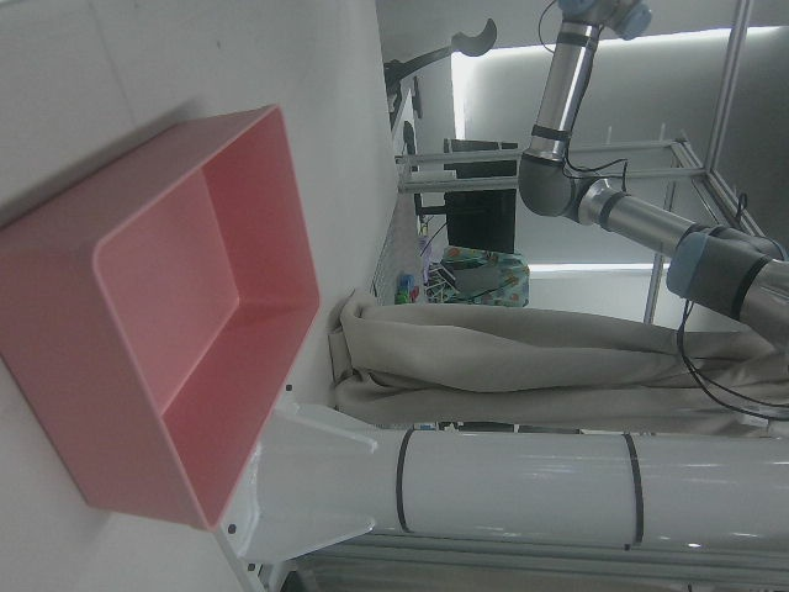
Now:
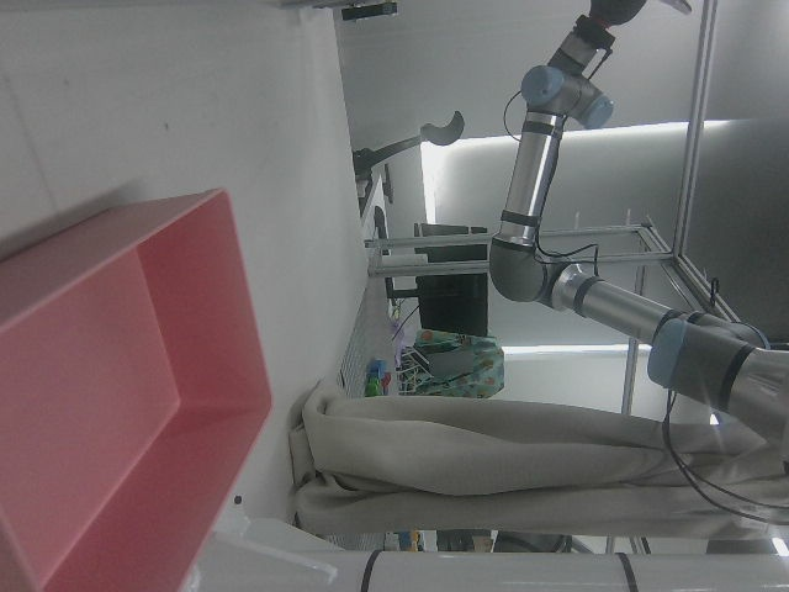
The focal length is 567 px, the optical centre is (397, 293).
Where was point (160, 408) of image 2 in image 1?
[225, 304]
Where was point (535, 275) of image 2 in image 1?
[563, 190]
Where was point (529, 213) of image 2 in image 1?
[560, 128]
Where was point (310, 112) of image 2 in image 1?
[342, 24]
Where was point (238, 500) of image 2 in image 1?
[289, 388]
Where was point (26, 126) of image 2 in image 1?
[107, 48]
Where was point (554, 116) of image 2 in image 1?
[589, 26]
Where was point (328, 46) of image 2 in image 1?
out of view
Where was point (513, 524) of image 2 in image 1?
[532, 418]
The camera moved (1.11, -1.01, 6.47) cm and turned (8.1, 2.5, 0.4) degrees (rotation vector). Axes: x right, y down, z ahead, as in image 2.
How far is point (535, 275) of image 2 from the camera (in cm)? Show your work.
In image 1: (563, 190)
Lens distortion: small
Without the rotation = (563, 190) rotated by (-8.1, -2.5, -0.4) degrees = (534, 271)
Shift in y = 271 - 275 = -4 px, too small to triangulate
Depth ≈ 121.2 cm
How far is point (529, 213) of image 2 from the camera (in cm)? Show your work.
In image 1: (560, 128)
Lens distortion: small
Without the rotation = (560, 128) rotated by (-8.1, -2.5, -0.4) degrees = (528, 212)
Shift in x = 528 - 529 = -1 px, too small to triangulate
Depth ≈ 117.4 cm
